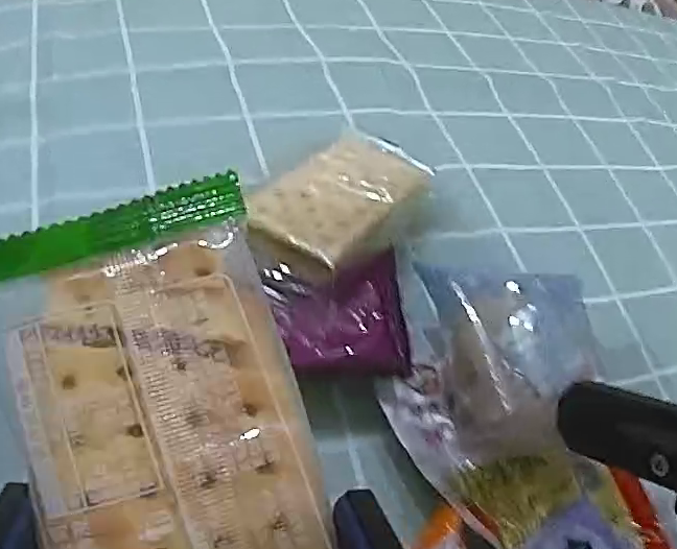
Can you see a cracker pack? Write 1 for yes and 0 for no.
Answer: 1
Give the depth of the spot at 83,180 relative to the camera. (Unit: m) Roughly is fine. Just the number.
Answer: 0.24
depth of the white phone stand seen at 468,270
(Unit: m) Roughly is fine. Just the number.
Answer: No white phone stand in this image.
